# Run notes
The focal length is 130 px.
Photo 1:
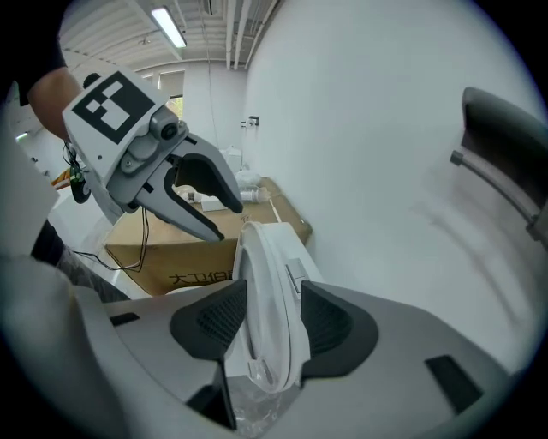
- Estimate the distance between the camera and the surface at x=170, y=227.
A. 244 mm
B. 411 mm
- B
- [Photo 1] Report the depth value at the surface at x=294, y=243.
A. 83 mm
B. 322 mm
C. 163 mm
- B
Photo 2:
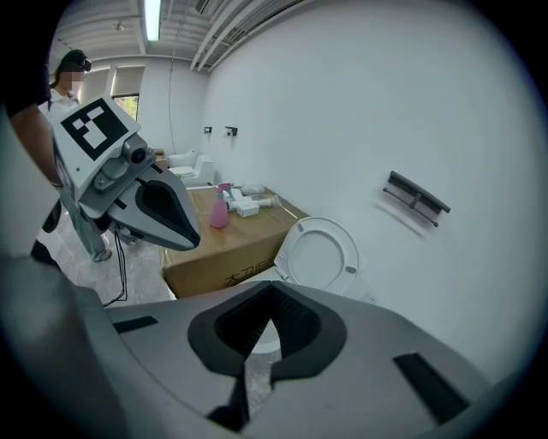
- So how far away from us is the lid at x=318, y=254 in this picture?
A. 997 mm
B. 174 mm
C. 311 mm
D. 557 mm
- D
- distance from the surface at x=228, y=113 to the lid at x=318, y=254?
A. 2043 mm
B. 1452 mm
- A
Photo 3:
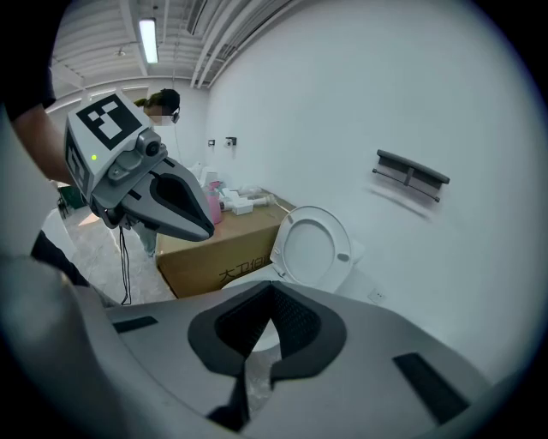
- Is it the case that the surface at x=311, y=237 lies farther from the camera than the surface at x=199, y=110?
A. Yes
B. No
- B
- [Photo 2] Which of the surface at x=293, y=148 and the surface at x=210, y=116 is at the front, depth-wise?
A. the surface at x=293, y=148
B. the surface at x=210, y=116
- A
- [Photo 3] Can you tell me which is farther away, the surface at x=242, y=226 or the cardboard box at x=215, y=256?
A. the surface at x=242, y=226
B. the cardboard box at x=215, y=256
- A
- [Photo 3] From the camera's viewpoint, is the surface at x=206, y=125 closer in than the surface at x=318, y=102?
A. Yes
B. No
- B
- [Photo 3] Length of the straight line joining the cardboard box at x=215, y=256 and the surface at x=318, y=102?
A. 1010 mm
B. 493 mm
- A
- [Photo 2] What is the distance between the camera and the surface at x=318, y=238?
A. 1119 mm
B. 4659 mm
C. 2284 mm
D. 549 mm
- D
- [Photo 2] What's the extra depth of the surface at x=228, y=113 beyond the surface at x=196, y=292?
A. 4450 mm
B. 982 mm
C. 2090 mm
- B
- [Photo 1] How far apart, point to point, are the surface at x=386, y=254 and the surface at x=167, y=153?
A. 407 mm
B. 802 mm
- A
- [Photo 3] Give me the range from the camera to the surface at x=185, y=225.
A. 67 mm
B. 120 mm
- B
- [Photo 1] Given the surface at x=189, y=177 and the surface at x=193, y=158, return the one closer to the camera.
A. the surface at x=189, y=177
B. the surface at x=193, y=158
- B
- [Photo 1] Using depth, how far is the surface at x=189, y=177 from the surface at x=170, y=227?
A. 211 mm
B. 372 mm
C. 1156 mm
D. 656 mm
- B
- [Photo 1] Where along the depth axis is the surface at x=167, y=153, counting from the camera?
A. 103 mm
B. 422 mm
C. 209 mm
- A
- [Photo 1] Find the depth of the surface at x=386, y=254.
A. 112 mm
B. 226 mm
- B
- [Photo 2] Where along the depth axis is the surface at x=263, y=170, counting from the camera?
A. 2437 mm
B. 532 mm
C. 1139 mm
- C
